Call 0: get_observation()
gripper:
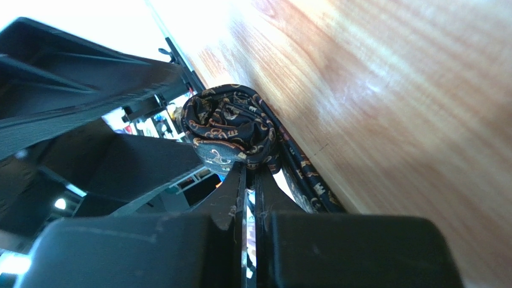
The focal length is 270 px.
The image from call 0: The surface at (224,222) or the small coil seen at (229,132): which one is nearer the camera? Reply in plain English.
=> The closer one is the surface at (224,222).
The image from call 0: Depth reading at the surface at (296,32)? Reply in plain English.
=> Approximately 73 mm.
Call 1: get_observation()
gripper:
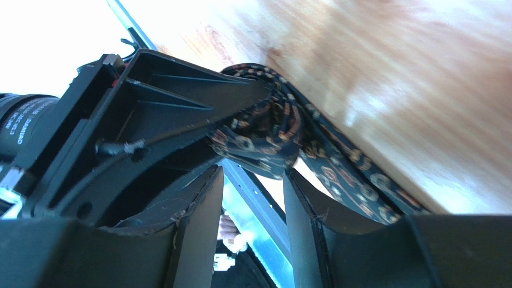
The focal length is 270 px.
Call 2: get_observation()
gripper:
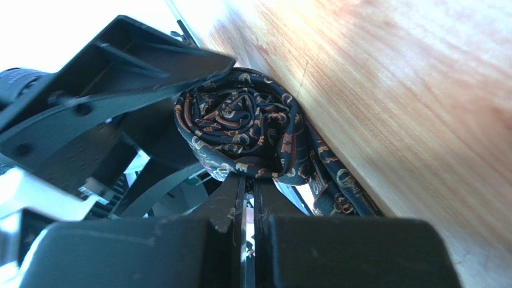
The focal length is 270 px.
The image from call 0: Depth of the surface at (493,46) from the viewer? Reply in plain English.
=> 32 mm.
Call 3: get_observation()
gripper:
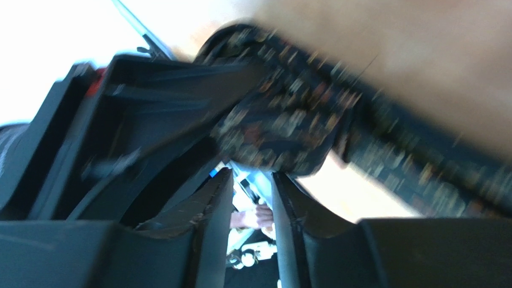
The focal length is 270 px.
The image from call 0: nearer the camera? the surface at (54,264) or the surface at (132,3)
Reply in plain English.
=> The surface at (54,264) sits closer.
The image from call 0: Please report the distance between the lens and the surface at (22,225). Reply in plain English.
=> Around 156 mm.
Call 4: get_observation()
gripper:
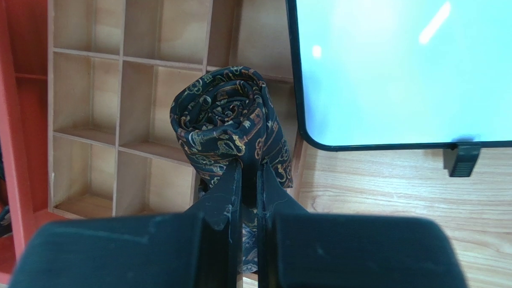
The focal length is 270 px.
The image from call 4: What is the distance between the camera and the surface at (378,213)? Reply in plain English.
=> About 246 mm from the camera.
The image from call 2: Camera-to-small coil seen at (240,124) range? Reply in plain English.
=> About 134 mm.
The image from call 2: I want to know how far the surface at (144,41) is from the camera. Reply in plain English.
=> I'd say 167 mm.
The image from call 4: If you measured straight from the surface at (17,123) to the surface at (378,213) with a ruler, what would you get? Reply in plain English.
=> 354 mm or so.
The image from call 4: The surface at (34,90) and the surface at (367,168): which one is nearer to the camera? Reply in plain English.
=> The surface at (367,168) is closest.
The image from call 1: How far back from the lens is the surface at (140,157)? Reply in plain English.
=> Looks like 129 mm.
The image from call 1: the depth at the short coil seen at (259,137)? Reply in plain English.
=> It's 146 mm away.
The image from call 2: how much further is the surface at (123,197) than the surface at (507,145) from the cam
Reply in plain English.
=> Estimated 165 mm.
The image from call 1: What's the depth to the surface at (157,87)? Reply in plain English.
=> It's roughly 156 mm from the lens.
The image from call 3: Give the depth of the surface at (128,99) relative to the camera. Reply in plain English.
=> It's roughly 130 mm from the lens.
